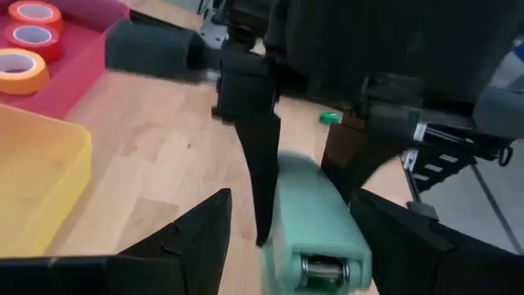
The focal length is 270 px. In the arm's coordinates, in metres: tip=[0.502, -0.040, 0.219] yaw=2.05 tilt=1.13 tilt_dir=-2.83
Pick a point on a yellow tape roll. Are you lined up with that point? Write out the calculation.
Yellow tape roll: at (24, 73)
Where the gripper would land if lowered vertically: (288, 196)
Offset right in the picture ≈ -0.267 m
Offset up in the picture ≈ 0.232 m
Picture right, in the arm's axes = (cos(yaw), sin(yaw)) = (cos(2.05), sin(2.05)) = (-0.461, 0.887)
Picture up, in the arm's axes = (-sin(yaw), cos(yaw)) = (-0.887, -0.461)
Move = offset right · picture right + offset up · picture up = -0.267 · (-0.461, 0.887) + 0.232 · (-0.887, -0.461) = (-0.083, -0.344) m
Target = tip + move = (0.502, -0.040) + (-0.083, -0.344) = (0.419, -0.384) m
Length of the move = √((-0.083)² + (-0.344)²) = 0.354 m
Lined up (within 0.02 m)? 0.354 ≥ 0.02, so no
